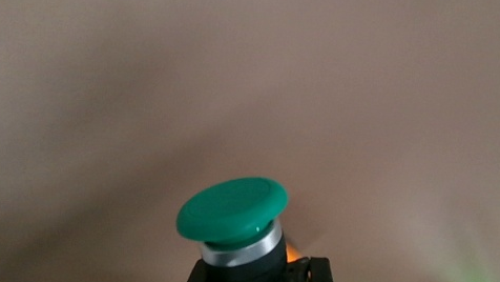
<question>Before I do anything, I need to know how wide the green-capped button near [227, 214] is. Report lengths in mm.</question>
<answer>Something like 34mm.</answer>
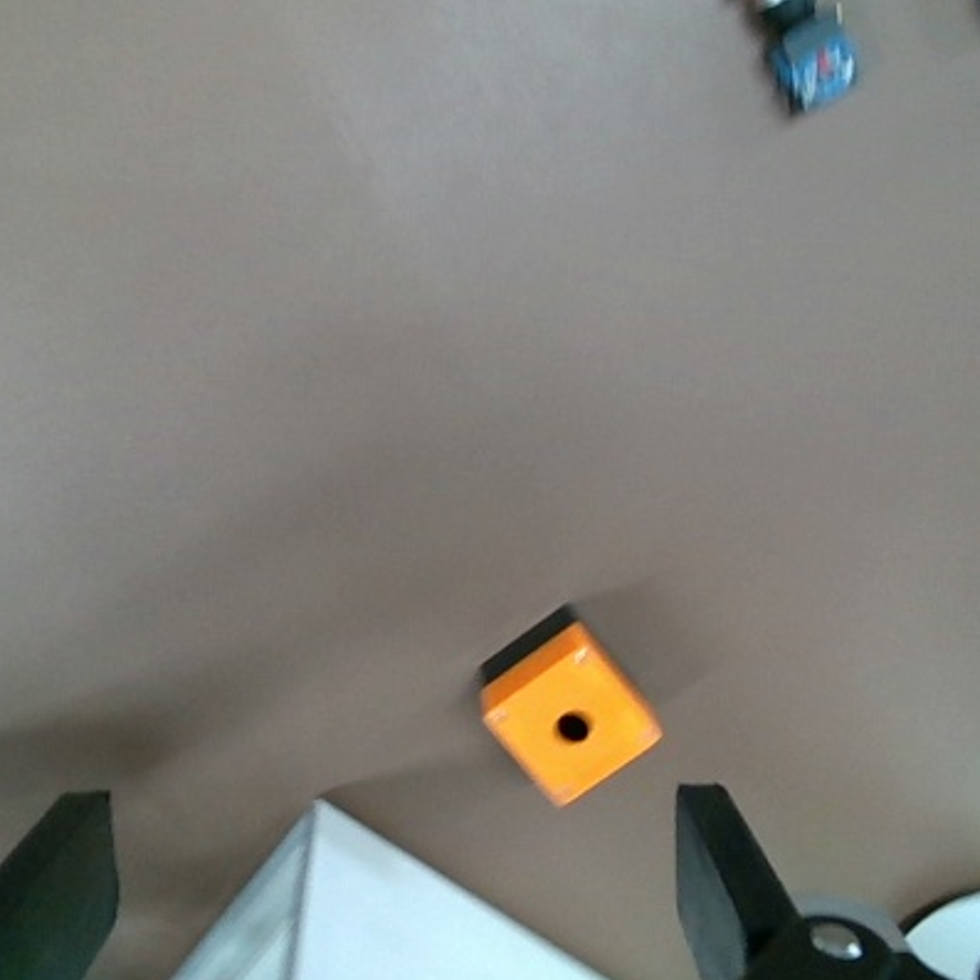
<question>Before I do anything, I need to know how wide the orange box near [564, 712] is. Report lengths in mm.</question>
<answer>Something like 79mm.</answer>
